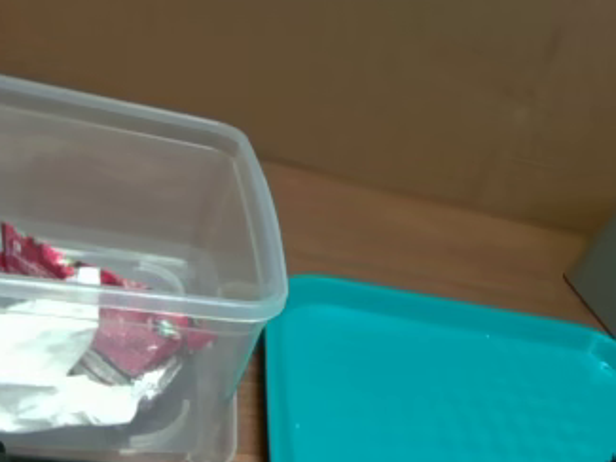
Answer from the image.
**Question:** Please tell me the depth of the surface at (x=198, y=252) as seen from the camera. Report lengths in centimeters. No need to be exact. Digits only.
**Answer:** 41

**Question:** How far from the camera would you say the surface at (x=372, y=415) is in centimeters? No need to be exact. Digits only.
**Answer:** 34

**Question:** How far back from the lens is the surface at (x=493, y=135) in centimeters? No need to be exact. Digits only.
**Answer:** 63

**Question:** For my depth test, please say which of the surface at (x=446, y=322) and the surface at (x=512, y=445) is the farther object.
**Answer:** surface at (x=446, y=322)

